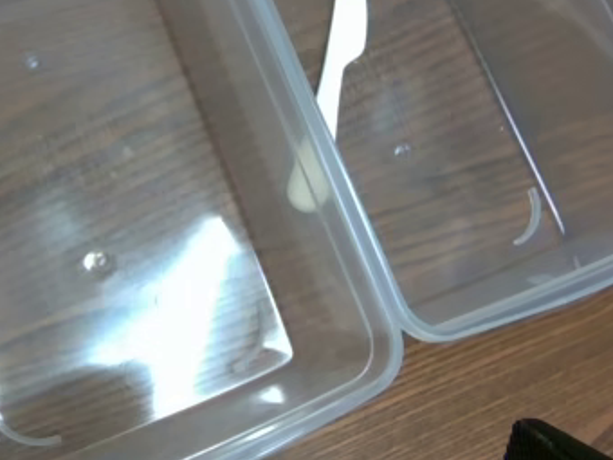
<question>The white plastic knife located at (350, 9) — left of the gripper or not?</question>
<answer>no</answer>
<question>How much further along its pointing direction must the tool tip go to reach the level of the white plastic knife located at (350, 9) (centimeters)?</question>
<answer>roughly 31.4 centimeters</answer>
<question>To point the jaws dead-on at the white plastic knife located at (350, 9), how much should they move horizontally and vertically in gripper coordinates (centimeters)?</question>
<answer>right by 7.8 centimeters, up by 3.6 centimeters</answer>
